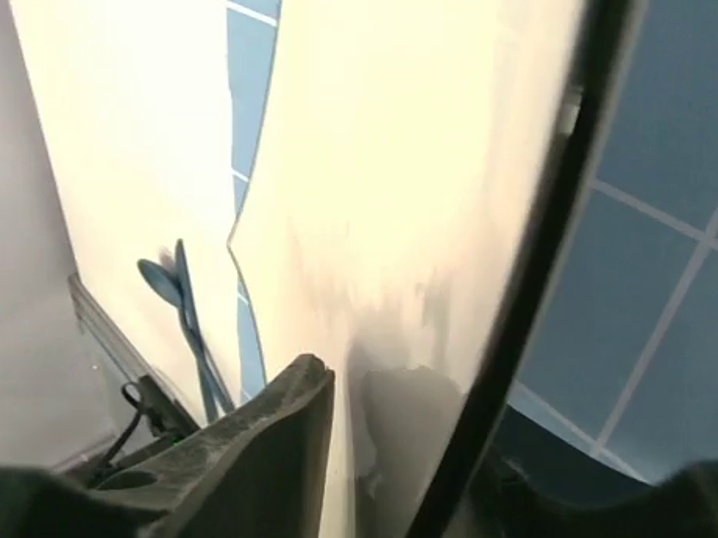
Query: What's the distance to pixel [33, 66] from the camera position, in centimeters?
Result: 56.0 cm
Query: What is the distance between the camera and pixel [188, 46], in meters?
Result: 0.320 m
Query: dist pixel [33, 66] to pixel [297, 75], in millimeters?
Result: 434 mm
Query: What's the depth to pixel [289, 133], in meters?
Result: 0.257 m
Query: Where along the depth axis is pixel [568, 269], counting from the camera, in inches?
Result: 7.1 in
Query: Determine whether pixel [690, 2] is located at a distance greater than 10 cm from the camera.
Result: Yes
